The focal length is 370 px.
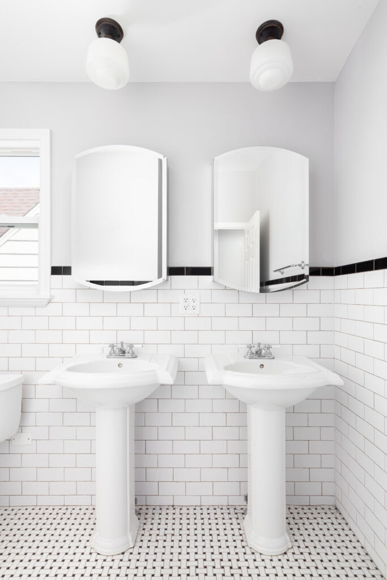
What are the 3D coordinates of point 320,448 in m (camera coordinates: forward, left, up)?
(2.22, -0.77, -0.96)

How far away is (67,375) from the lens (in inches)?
66.1

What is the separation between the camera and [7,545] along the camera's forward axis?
1.86 metres

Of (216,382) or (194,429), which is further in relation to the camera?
(194,429)

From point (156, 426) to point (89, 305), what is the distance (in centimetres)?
83

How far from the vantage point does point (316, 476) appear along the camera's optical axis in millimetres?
2219

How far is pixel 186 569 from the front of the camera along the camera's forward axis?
5.57 ft

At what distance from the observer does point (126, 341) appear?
223 cm

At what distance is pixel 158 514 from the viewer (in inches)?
83.2

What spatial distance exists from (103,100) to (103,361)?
5.10 ft

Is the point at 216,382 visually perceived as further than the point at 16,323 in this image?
No

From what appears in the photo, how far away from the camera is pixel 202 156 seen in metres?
2.23

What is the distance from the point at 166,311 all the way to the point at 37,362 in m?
0.85

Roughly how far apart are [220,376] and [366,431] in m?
0.79

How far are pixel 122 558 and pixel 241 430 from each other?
0.89 meters

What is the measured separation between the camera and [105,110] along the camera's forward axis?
223cm

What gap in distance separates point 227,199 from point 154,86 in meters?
0.83

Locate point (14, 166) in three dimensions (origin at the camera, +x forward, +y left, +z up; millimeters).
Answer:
(2346, 1139, 784)

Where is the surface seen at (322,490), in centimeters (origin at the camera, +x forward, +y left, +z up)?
(222, -77, -121)

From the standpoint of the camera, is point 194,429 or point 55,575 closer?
point 55,575

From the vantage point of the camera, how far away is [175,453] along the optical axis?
2.22 m
